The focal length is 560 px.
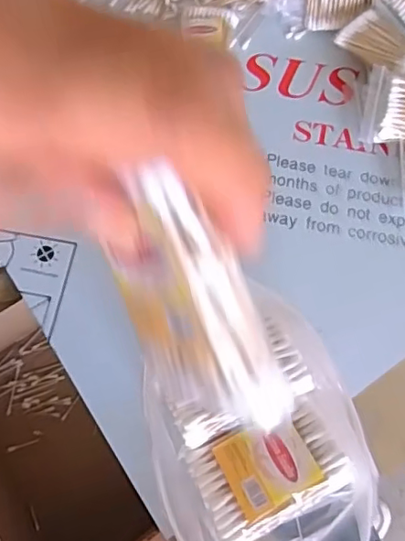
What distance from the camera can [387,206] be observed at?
489mm

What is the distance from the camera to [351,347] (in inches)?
17.66

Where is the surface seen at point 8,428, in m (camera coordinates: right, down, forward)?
(-0.287, 0.232, 0.846)

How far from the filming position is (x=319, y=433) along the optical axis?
0.295 meters

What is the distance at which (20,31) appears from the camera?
0.097 metres

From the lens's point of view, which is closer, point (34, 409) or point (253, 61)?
point (253, 61)

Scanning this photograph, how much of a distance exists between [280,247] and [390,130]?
0.467 ft

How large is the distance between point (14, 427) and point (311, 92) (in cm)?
64.3

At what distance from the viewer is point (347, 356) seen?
445 millimetres

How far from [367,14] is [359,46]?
37 mm

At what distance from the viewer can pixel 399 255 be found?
47.7cm

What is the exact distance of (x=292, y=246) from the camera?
1.563 ft

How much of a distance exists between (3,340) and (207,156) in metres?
0.756

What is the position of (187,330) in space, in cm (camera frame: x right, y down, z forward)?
(-0.4, 1.6, 14.9)

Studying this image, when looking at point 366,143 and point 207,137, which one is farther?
point 366,143

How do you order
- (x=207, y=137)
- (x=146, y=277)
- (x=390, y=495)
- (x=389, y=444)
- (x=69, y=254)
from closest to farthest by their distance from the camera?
(x=207, y=137), (x=146, y=277), (x=389, y=444), (x=69, y=254), (x=390, y=495)

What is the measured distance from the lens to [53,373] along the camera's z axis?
87.4 centimetres

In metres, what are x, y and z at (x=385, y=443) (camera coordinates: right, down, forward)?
(0.133, 0.124, 0.413)

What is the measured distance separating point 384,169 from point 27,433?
63.9 cm

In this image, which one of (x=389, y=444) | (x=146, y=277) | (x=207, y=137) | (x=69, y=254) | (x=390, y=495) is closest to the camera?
(x=207, y=137)

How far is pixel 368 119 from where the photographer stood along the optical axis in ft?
1.566

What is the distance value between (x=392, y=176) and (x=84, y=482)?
62.6 cm

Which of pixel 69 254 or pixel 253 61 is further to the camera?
pixel 253 61
